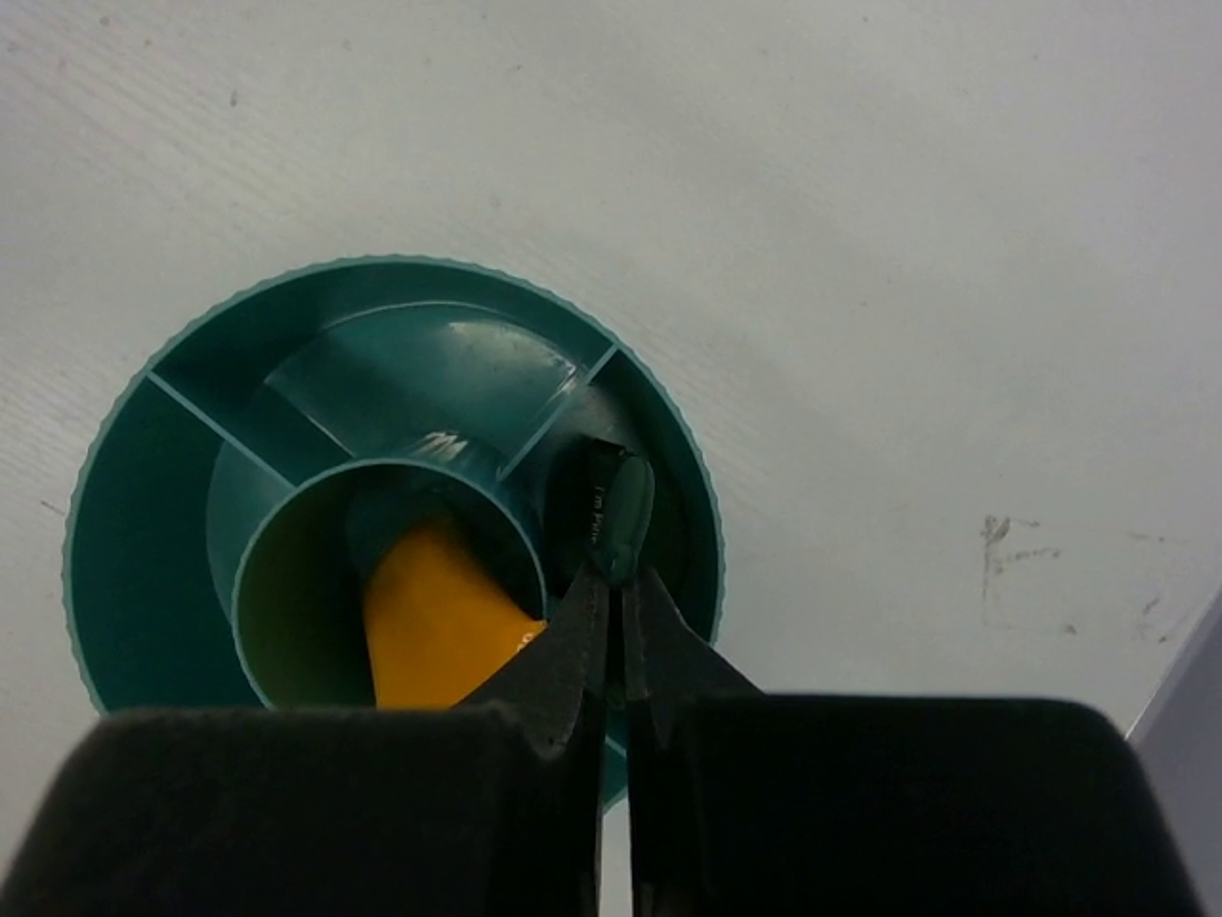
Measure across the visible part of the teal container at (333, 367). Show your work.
True size ≈ 13.8 cm
Edge pixels: (67, 533), (682, 421)
Size in the image = √((682 − 67)² + (533 − 421)²) = 625 px
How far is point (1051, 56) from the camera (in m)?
0.279
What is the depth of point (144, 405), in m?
0.165
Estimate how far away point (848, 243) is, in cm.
27.5
